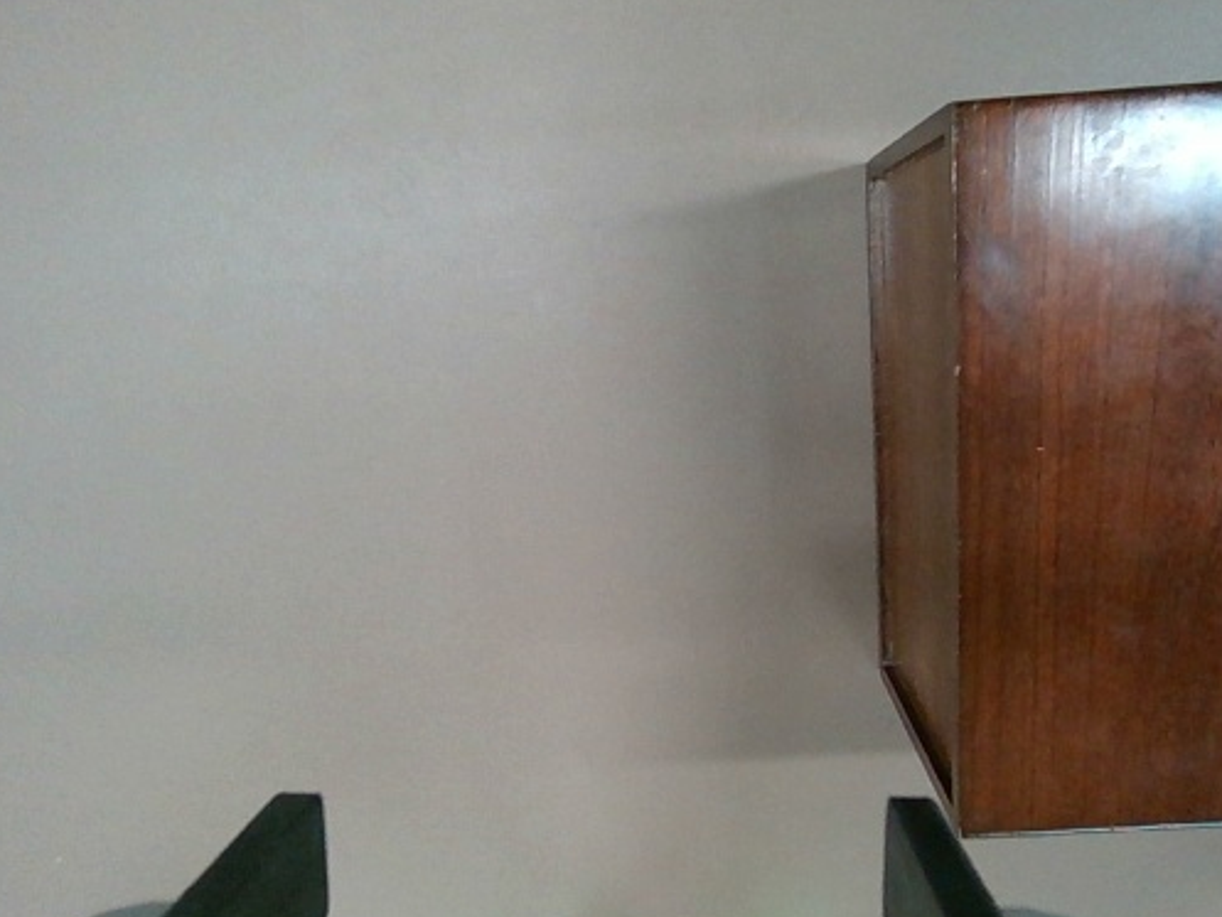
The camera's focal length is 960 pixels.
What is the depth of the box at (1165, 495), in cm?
44.3
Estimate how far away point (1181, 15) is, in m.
0.581
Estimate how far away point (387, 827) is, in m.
0.708
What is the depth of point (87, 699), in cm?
69.5
